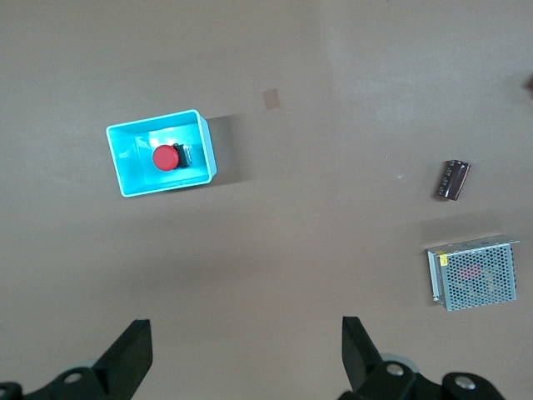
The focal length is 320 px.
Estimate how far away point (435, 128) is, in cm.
51.2
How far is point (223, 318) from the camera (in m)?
0.59
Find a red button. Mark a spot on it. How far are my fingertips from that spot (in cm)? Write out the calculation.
Where the fingertips would meet: pixel (248, 325), depth ≈ 16.4 cm
Red button: pixel (165, 157), depth ≈ 47.0 cm
Ahead = object depth - fingertip depth = 47.0 - 16.4 = 30.6 cm
Right of the fingertips ≈ -14.1 cm
Down from the fingertips ≈ -12.9 cm
Straight-line distance = √(ahead² + right² + down²) = √(30.6² + (-14.1)² + (-12.9)²) = 36.1 cm
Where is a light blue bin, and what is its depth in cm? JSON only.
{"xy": [134, 141], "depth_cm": 54.1}
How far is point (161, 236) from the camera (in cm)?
57.3
